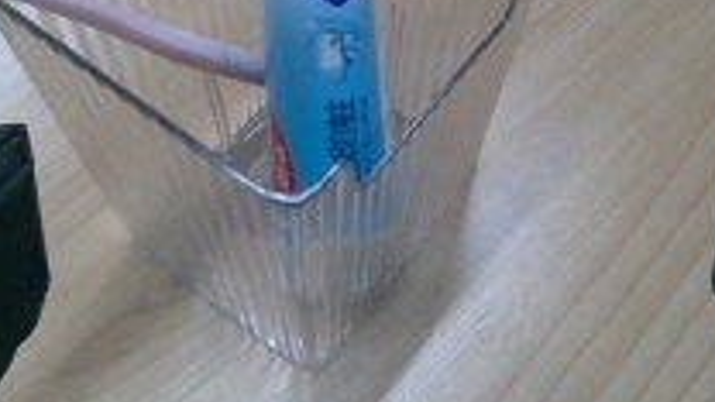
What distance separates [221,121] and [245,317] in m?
0.078

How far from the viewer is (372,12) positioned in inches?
7.44

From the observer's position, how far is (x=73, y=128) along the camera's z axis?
0.611 feet

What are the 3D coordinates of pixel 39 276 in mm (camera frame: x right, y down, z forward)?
(-39, 9, 91)

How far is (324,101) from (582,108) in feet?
0.431

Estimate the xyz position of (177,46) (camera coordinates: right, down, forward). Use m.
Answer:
(-0.047, -0.040, 0.189)

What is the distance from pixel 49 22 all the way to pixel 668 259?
7.89 inches

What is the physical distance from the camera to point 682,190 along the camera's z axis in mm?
263

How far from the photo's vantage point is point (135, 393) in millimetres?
223

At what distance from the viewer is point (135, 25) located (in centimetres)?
17.9

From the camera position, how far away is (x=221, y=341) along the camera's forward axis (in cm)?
23.2

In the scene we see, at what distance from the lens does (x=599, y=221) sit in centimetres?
25.6

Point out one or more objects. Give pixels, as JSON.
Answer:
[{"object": "clear cup", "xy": [173, 197]}]

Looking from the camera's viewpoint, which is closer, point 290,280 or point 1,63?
point 290,280

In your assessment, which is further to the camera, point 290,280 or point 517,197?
point 517,197

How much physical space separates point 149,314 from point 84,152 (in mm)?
63

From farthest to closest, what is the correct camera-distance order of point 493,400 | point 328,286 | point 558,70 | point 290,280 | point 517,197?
point 558,70 > point 517,197 > point 493,400 > point 328,286 > point 290,280

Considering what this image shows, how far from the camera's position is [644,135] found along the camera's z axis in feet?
0.904
